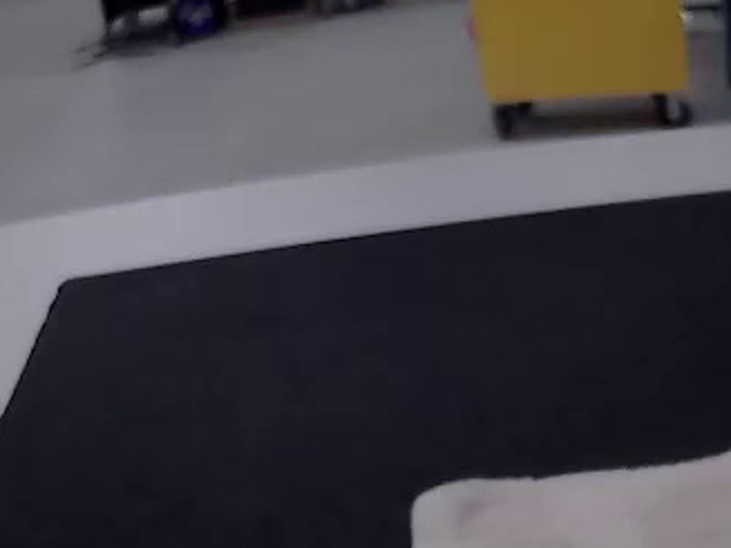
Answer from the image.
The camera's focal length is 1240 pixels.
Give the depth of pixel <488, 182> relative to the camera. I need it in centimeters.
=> That's 103.3 cm.
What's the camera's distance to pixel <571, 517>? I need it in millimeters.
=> Maybe 508 mm.
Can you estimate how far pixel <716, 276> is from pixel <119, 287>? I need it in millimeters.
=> It comes to 419 mm.
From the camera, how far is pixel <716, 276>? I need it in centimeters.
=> Its depth is about 75.2 cm.
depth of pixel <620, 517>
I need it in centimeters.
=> About 50.3 cm from the camera.
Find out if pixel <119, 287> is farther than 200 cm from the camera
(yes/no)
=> No
